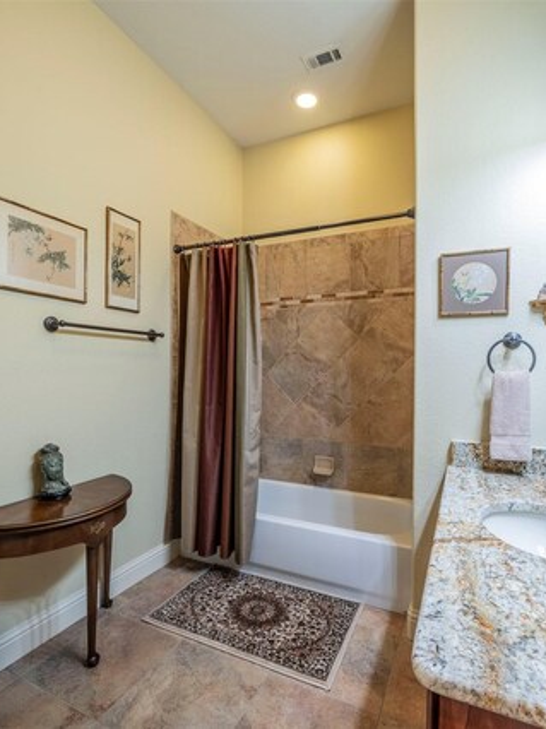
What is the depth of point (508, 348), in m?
1.516
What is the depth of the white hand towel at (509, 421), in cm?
146.3
